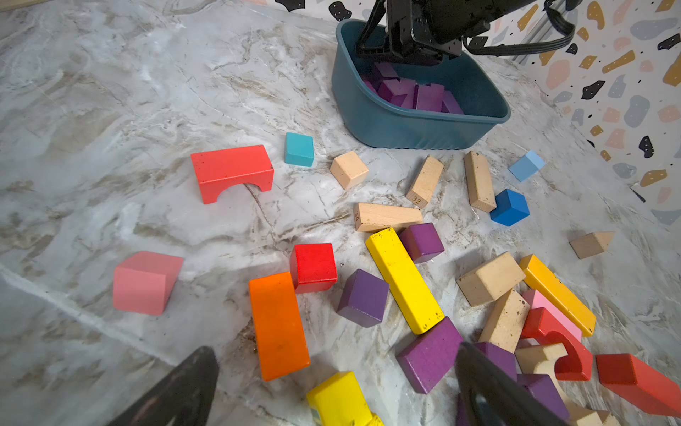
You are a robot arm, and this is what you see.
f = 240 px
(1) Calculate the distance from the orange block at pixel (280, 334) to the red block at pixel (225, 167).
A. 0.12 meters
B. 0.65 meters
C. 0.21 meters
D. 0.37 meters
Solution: A
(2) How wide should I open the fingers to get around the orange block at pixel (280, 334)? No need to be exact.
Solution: 0.03 meters
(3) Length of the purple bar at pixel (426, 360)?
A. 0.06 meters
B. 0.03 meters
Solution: A
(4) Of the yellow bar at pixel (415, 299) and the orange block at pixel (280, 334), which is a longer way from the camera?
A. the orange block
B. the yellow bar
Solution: B
